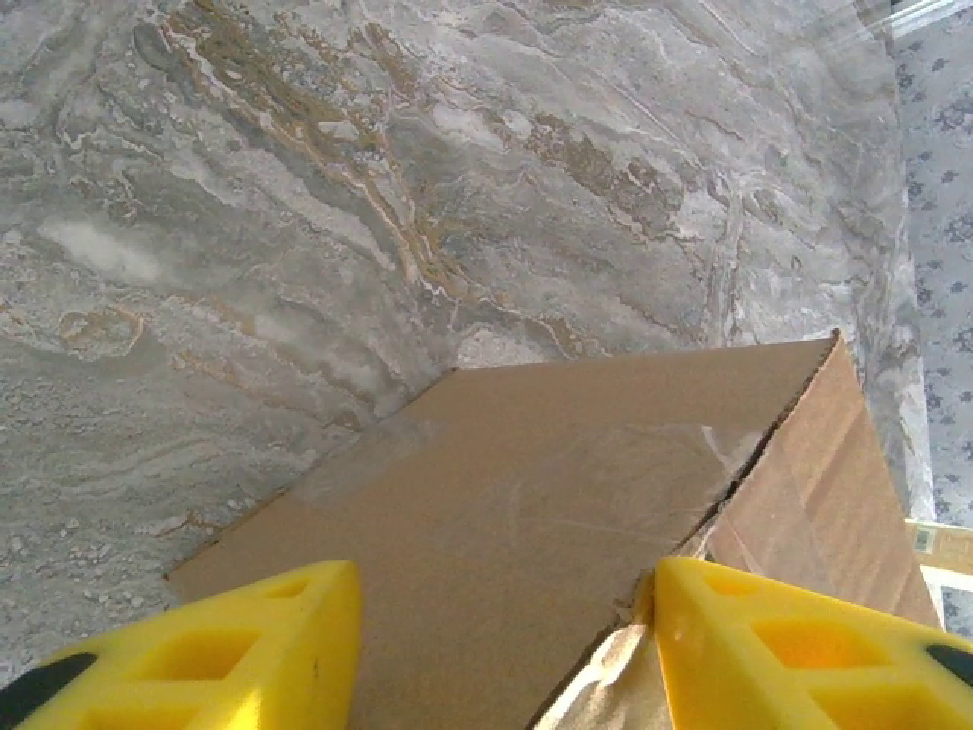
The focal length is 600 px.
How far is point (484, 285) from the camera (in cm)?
27.5
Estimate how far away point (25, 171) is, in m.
0.18
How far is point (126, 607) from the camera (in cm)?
18.8
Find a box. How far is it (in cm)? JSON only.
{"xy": [505, 516], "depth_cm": 12.6}
